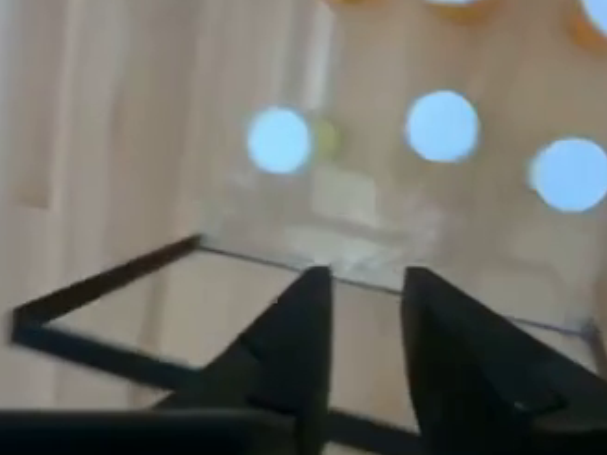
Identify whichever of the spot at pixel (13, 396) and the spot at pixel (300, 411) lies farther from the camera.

spot at pixel (13, 396)

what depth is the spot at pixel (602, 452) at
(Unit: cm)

4.5

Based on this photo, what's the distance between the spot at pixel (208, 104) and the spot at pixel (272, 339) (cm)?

30.1

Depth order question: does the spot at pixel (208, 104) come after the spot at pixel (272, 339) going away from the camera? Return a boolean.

true

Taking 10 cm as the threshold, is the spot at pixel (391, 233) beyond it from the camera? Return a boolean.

true

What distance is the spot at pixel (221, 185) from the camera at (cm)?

31.9

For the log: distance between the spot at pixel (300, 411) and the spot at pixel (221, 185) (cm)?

26.2

